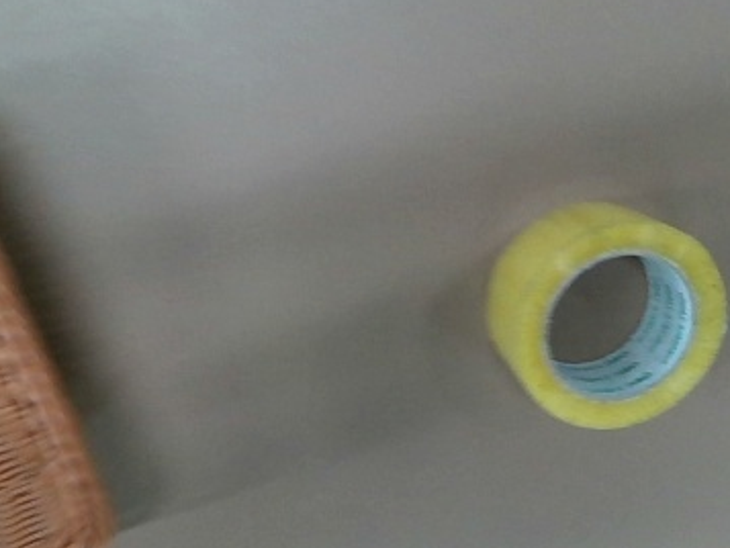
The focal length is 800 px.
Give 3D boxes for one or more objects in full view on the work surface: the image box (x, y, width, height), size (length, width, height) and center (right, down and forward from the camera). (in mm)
1. yellow tape roll: [487, 202, 239, 227], [114, 109, 43], [122, 20, 416] mm

